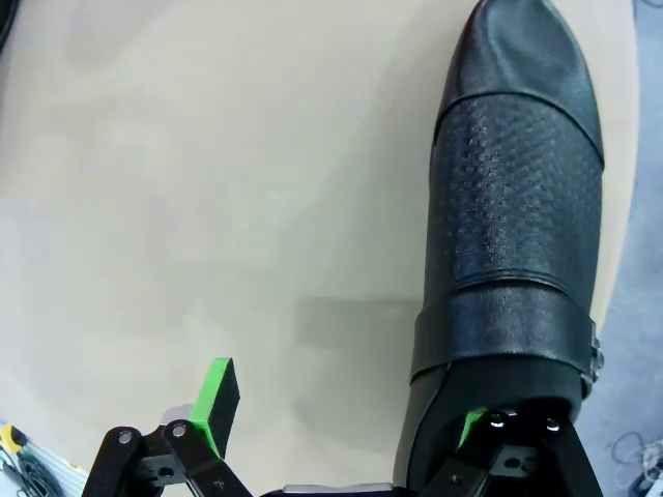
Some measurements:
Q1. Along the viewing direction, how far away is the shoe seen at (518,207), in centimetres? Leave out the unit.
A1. 11.4

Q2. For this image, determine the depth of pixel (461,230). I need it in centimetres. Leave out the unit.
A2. 12.4

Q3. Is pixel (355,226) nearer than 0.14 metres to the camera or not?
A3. nope

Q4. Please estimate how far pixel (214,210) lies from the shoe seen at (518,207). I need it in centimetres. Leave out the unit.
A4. 15.5

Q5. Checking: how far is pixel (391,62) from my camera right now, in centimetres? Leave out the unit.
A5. 16.8

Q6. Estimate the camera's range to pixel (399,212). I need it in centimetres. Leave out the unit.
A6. 18.5

